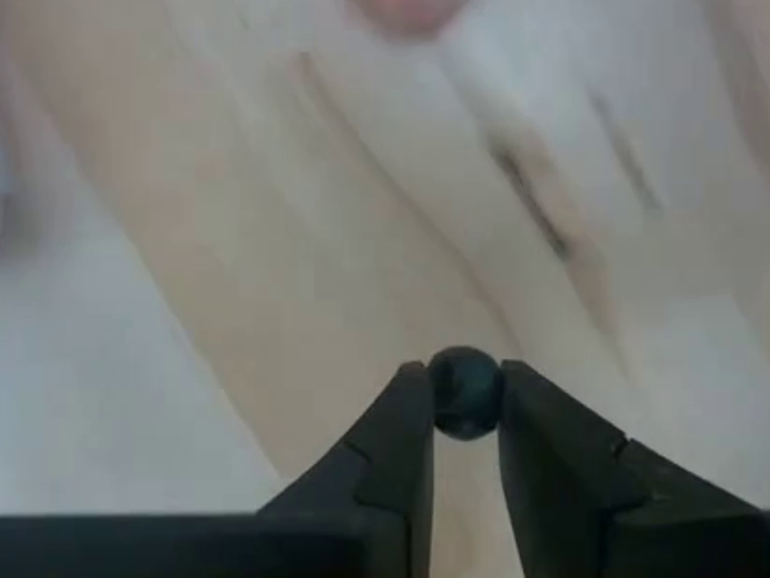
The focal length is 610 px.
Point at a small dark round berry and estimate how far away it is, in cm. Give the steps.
Location: (462, 391)
Edges: (467, 346), (467, 440)
Apparent size = 440 - 346 = 94 px
Actual size ~ 1.5 cm
Distance from the camera = focal length * actual size / apparent size = 610 * 1.5 / 94 = 9.7 cm
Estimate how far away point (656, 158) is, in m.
0.12
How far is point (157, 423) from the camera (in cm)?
14.0
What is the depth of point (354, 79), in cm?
12.4
